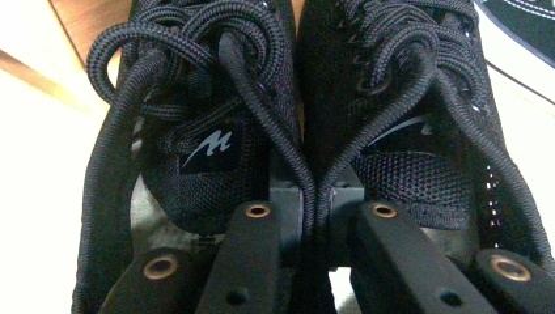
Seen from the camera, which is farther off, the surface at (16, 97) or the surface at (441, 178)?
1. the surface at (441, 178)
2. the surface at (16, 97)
2. the surface at (16, 97)
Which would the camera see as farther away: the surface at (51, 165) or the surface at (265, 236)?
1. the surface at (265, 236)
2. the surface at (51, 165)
2. the surface at (51, 165)
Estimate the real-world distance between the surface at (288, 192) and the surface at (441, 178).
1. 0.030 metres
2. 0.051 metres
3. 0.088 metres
2. 0.051 metres
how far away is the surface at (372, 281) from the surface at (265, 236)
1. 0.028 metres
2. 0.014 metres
1. 0.028 metres
